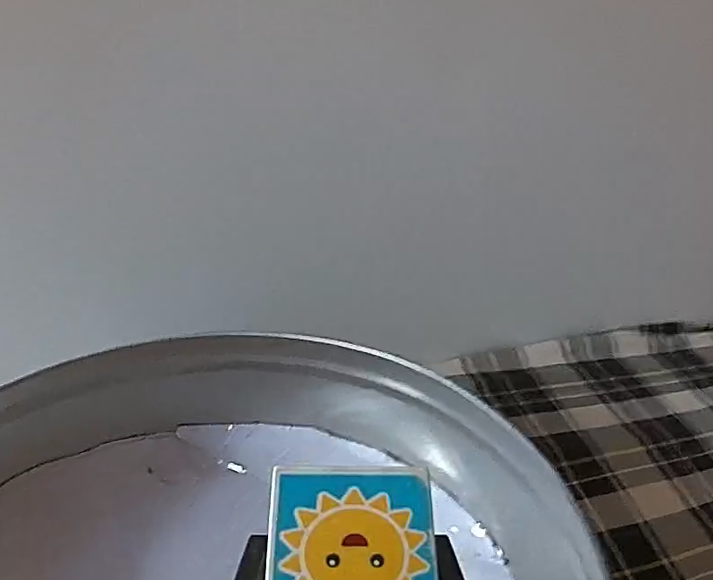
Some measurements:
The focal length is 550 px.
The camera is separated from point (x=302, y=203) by 11.9 inches.
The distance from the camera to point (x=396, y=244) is 12.6 inches.
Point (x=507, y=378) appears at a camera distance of 12.4 inches.
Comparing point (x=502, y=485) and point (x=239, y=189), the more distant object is point (x=239, y=189).
